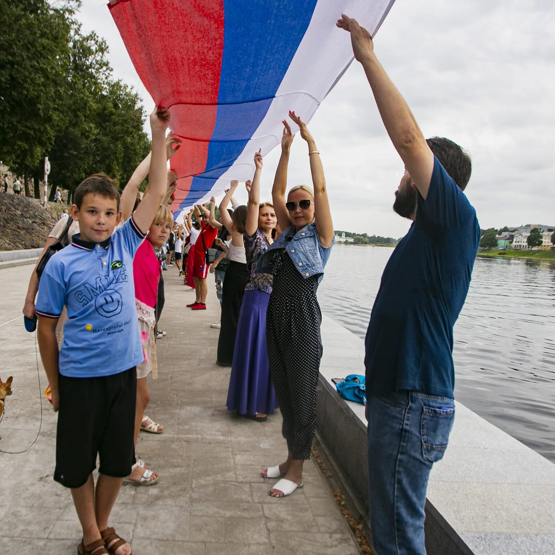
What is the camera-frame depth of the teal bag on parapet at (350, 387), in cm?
386.5
